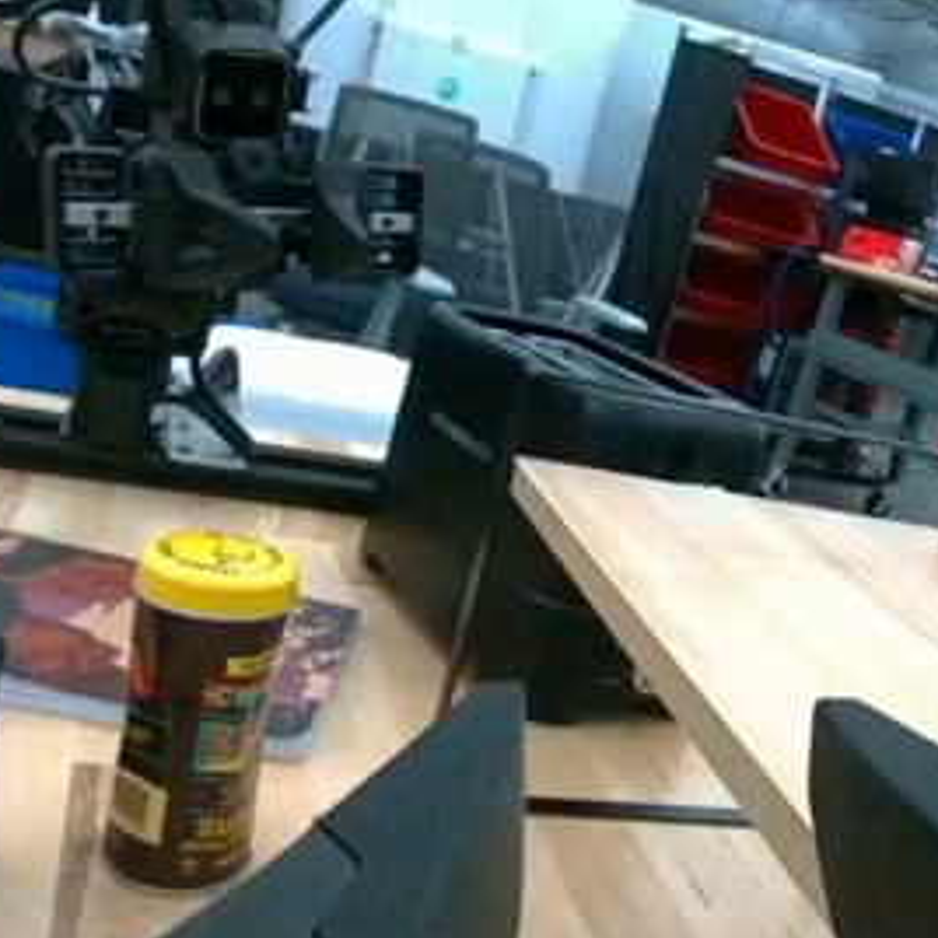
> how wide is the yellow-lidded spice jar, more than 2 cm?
Yes.
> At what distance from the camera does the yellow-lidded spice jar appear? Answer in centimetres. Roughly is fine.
Roughly 33 cm.
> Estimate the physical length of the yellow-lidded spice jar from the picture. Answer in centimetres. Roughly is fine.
Roughly 12 cm.
